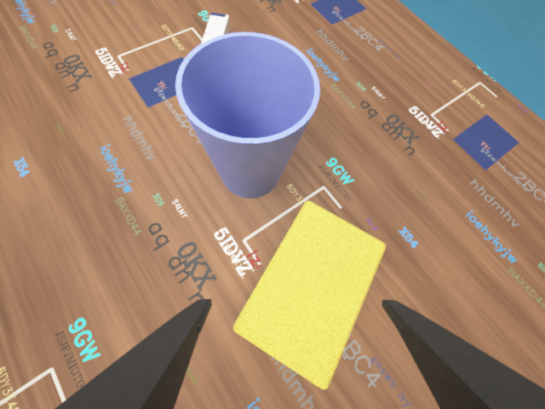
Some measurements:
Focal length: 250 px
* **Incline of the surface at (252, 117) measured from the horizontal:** 83 deg
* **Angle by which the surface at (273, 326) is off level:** 0 deg
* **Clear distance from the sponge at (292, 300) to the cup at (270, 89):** 2.9 cm
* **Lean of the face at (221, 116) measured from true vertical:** 7 deg
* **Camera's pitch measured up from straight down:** 21 deg
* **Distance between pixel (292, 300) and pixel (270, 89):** 14.4 cm
